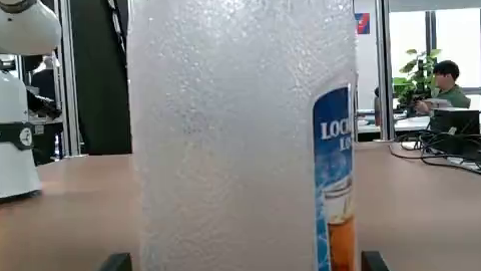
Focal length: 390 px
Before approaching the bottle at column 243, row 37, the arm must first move 0.0 inches left and 3.3 inches up.
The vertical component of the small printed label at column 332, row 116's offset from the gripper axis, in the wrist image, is 2.3 inches up.
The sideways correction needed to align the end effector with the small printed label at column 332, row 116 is 1.1 inches right.
